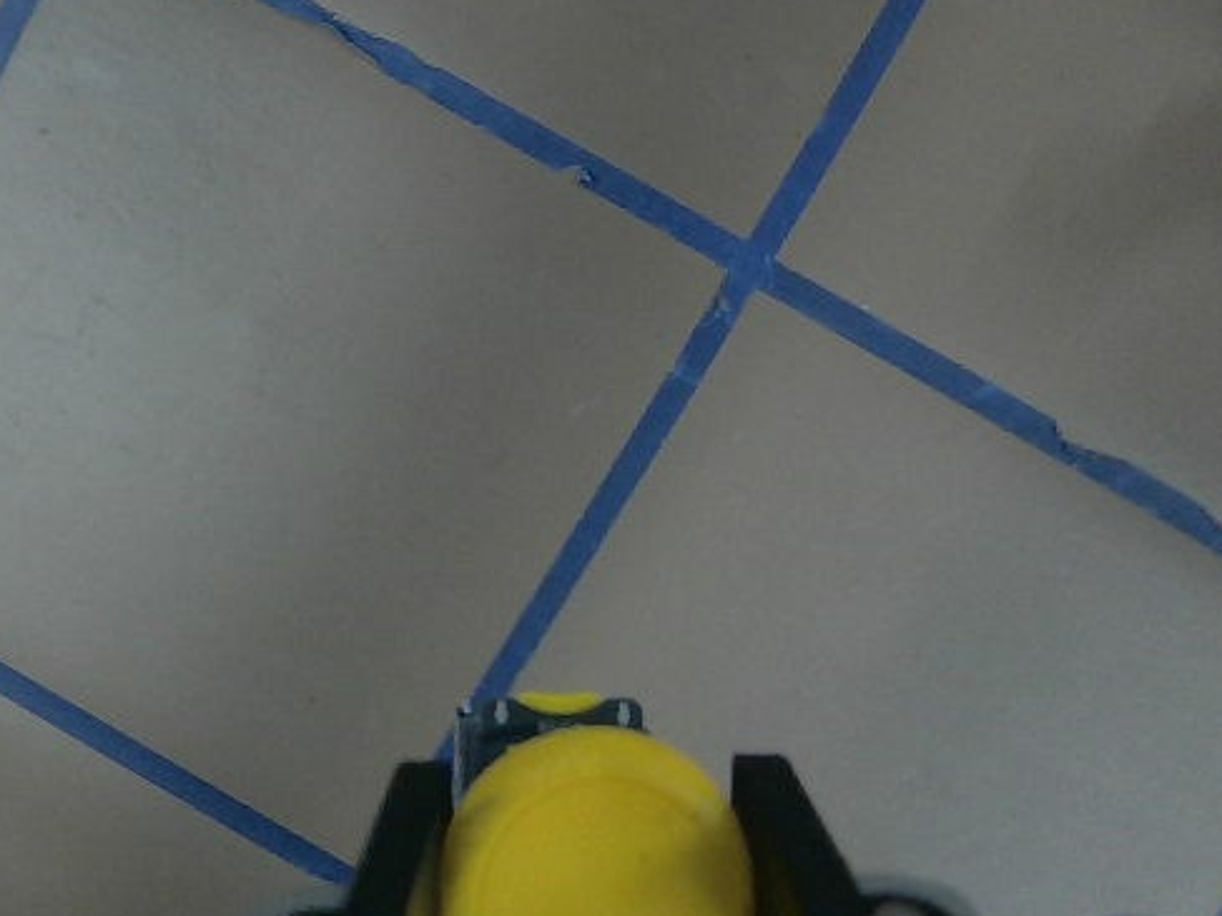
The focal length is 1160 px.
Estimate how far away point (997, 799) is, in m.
0.366
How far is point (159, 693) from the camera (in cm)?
38.5
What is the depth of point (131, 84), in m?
0.362
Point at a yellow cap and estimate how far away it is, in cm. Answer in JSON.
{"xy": [598, 862], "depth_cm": 13.9}
